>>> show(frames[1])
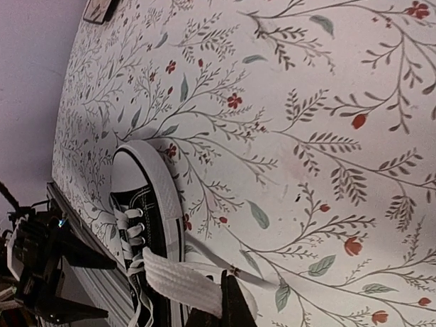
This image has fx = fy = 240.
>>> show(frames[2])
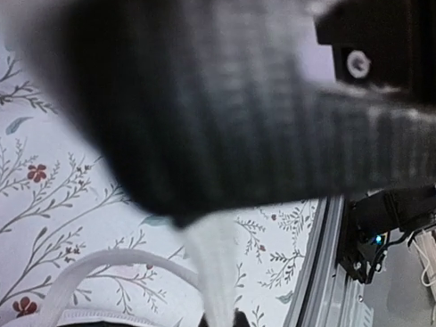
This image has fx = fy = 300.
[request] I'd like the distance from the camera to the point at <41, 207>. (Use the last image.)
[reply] 16.9 cm.
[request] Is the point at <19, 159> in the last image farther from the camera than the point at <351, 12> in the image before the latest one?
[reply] Yes.
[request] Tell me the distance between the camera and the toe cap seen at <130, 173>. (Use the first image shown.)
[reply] 22.9 cm.
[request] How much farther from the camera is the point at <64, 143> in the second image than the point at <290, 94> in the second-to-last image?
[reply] 3.5 cm.
